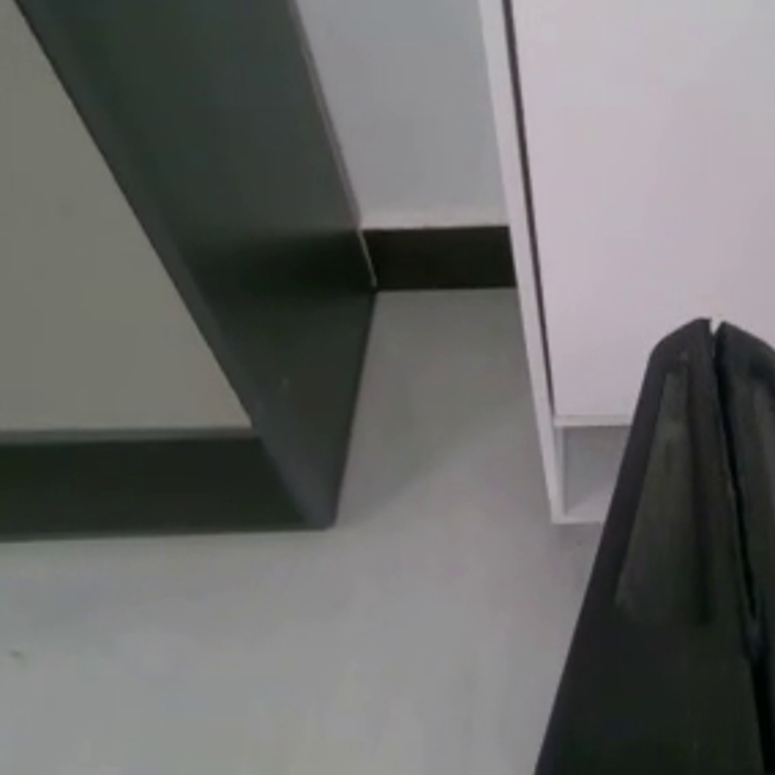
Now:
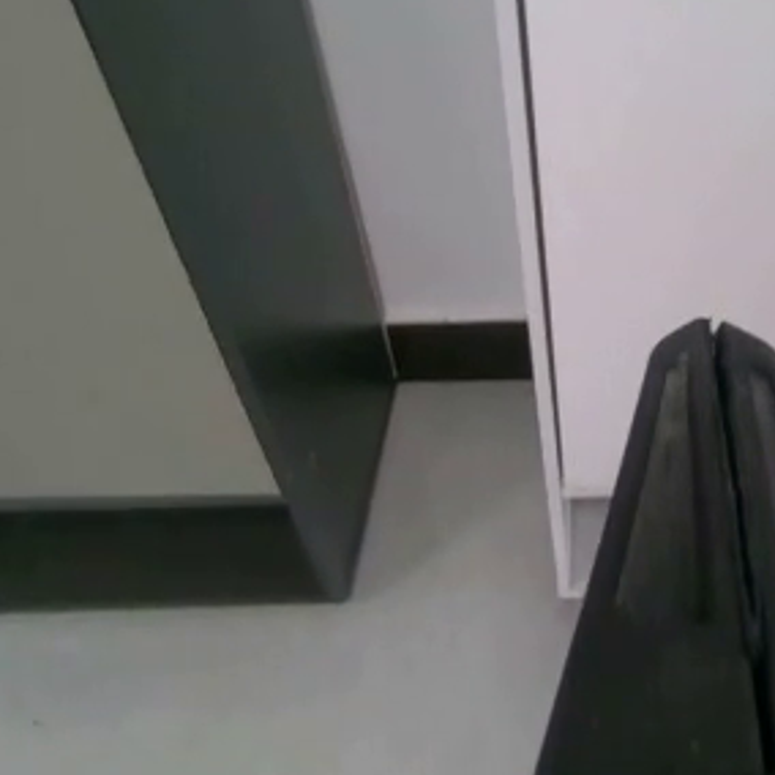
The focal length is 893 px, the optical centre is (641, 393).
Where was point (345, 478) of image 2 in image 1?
[324, 401]
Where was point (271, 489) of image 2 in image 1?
[241, 422]
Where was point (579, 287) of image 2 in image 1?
[572, 210]
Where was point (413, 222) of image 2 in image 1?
[386, 119]
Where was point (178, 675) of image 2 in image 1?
[160, 607]
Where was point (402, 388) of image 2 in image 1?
[382, 299]
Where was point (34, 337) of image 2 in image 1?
out of view
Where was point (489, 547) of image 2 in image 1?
[479, 469]
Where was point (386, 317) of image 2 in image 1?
[361, 223]
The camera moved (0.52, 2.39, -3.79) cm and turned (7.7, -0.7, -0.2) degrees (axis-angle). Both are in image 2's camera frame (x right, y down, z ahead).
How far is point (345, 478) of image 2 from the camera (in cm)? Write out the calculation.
Same point in image 1: (324, 401)
Lens distortion: small
Corrected for the turn = (324, 401) rotated by (-7.7, 0.7, 0.2) degrees = (333, 521)
Shift in y = 521 − 478 = 43 px
Pixels from centre = 521 − 393 = 128 px
Depth = (focal length × move down − pixels from centre × move ahead) ÷ shift = (893 × 2.39 − 128 × (-3.79)) ÷ 43 = (2134.27 − (-485.12)) ÷ 43 = 2619.39 ÷ 43 = 60.9 cm
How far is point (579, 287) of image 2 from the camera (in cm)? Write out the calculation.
Same point in image 1: (572, 210)
Lens distortion: small
Corrected for the turn = (572, 210) rotated by (-7.7, 0.7, 0.2) degrees = (585, 332)
Shift in y = 332 − 287 = 45 px
Pixels from centre = 332 − 393 = -61 px
Depth = (focal length × move down − pixels from centre × move ahead) ÷ shift = (893 × 2.39 − (-61) × (-3.79)) ÷ 45 = (2134.27 − 231.19) ÷ 45 = 1903.08 ÷ 45 = 42.3 cm
